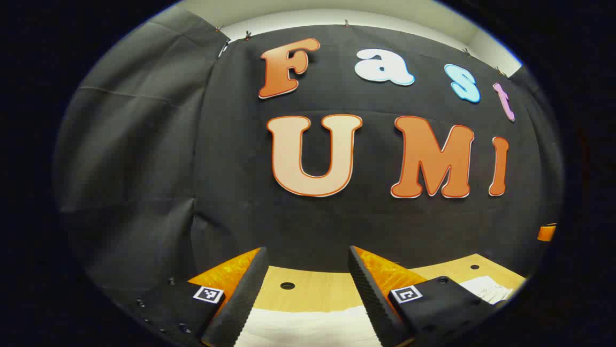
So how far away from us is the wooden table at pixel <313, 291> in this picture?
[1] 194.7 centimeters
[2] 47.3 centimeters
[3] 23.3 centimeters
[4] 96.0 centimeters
[2] 47.3 centimeters
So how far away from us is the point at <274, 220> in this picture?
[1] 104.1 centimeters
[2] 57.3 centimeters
[2] 57.3 centimeters
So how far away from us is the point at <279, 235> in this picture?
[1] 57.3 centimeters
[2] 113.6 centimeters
[1] 57.3 centimeters
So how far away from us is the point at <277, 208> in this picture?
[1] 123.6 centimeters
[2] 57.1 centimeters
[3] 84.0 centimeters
[2] 57.1 centimeters
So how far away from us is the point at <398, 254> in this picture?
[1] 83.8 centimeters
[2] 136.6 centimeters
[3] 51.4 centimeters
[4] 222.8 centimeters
[3] 51.4 centimeters
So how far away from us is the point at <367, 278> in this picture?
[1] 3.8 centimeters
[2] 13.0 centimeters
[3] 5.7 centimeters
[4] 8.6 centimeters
[4] 8.6 centimeters
